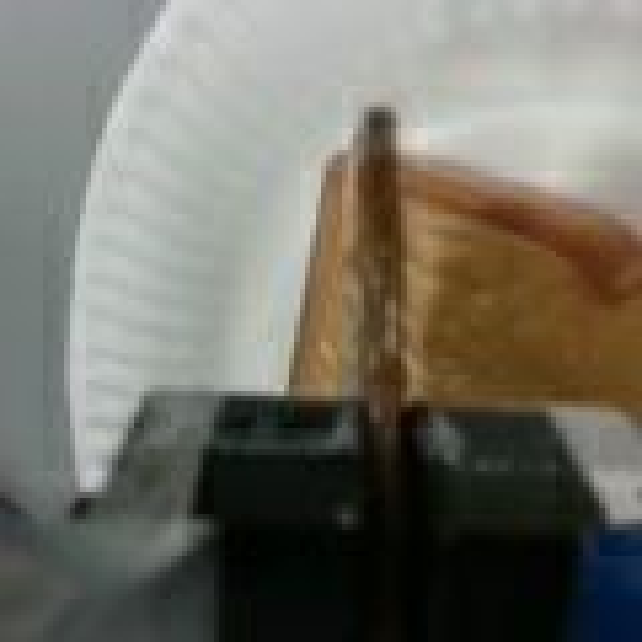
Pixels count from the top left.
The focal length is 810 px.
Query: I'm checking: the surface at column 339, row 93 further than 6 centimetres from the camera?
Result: yes
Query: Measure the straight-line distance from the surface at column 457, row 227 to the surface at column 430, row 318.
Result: 1.5 centimetres
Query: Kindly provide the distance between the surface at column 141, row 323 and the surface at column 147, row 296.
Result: 0.7 centimetres
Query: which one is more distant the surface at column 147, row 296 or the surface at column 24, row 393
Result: the surface at column 24, row 393
